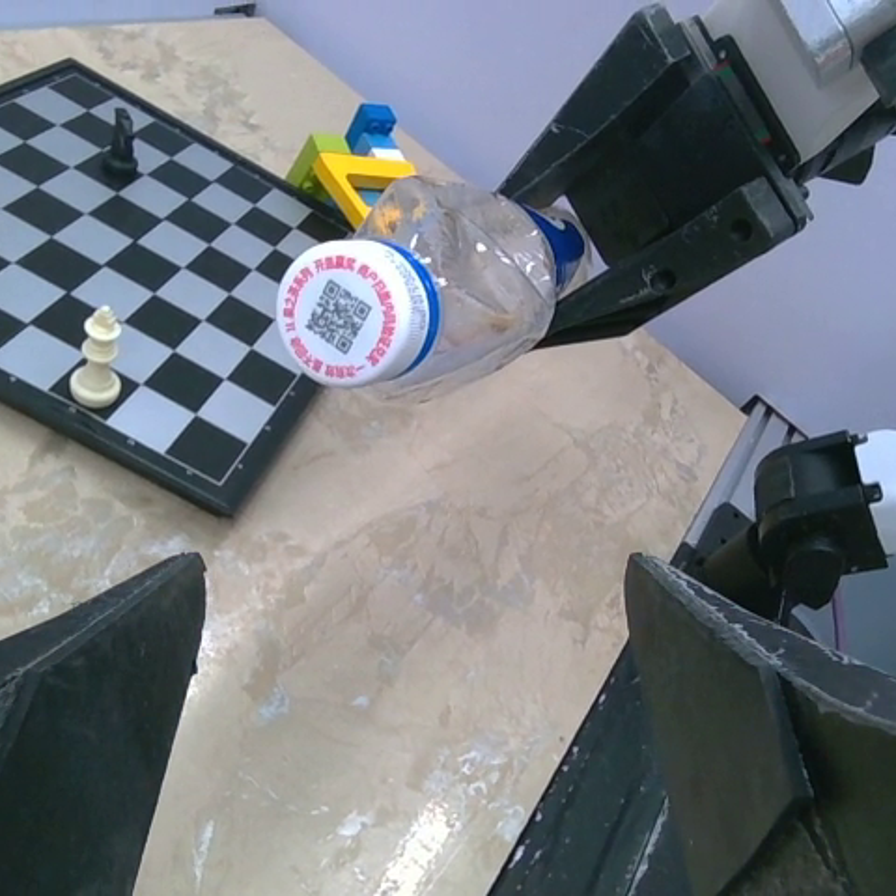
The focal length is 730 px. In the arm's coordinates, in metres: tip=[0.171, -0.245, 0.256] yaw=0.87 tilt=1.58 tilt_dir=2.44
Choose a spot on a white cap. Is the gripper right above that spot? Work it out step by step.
White cap: pixel (355, 312)
Going straight down, the gripper lands at: (205, 857)
Gap right in the image ≈ -0.026 m, after correcting for the viewing angle (in raw pixels, the point is right of the landing spot)
Gap up in the image ≈ 0.036 m
Image right, in the arm's axes = (cos(yaw), sin(yaw)) = (cos(0.87), sin(0.87)) = (0.645, 0.764)
Image up, in the arm's axes = (-sin(yaw), cos(yaw)) = (-0.764, 0.645)
Move = gap right × image right + gap up × image up = -0.026 × (0.645, 0.764) + 0.036 × (-0.764, 0.645) = (-0.044, 0.003) m
Target = tip + move = (0.171, -0.245) + (-0.044, 0.003) = (0.127, -0.242) m
Distance to move = √((-0.044)² + 0.003²) = 0.044 m
Lined up (within 0.02 m)? 0.044 ≥ 0.02, so no
